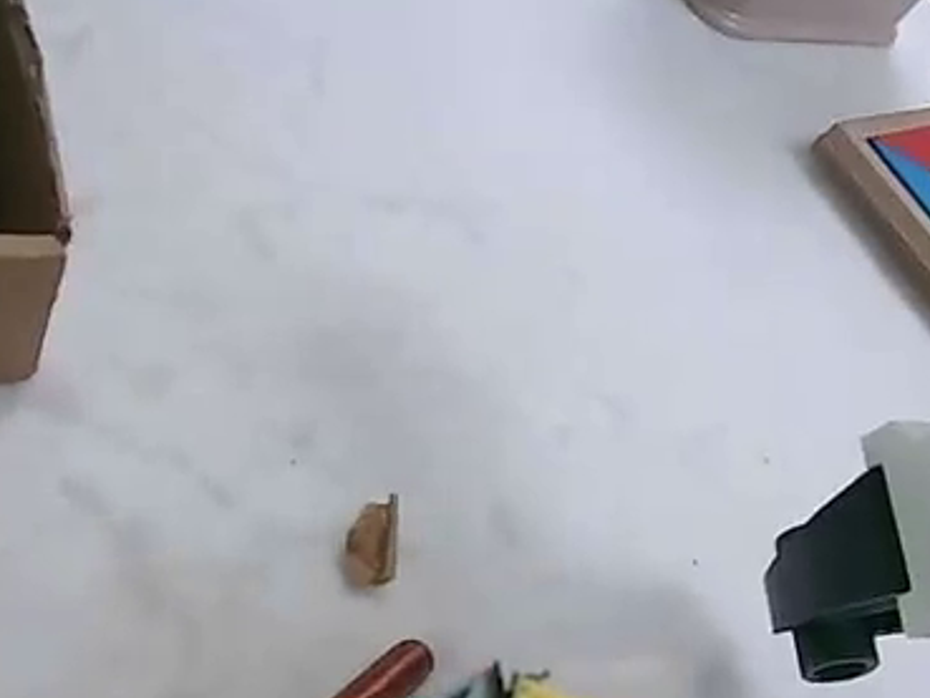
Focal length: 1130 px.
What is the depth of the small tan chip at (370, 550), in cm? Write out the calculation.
Physical size ≈ 2.0 cm
Edges: (370, 502), (370, 588)
Size in the image = 588 − 502 = 86 px
Distance from the camera = focal length × physical size ÷ size in the image = 1130 × 2.0 ÷ 86 = 26.3 cm
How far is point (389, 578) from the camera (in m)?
0.264
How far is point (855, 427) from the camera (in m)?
0.398
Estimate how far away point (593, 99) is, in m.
0.440
